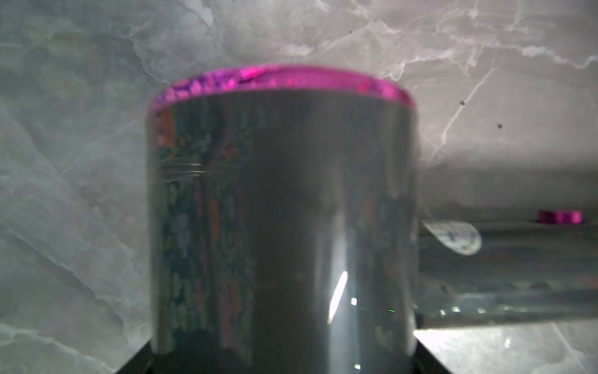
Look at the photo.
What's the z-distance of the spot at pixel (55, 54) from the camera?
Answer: It's roughly 115 millimeters from the lens.
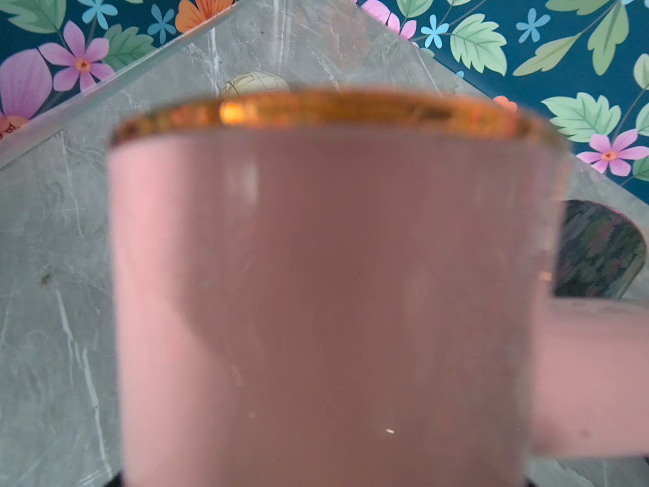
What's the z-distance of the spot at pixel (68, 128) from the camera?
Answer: It's roughly 213 millimeters from the lens.
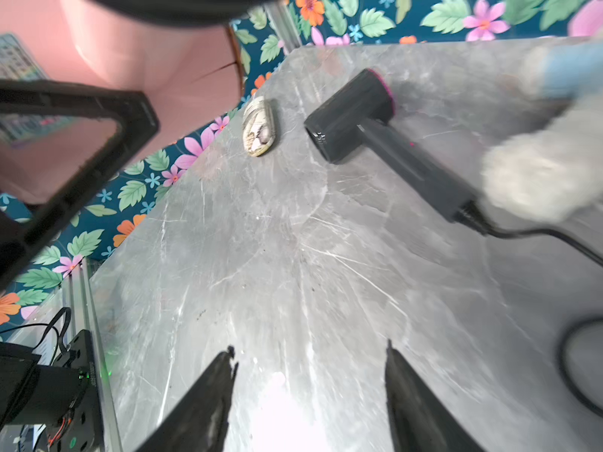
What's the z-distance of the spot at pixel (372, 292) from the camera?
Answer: It's roughly 270 millimeters from the lens.
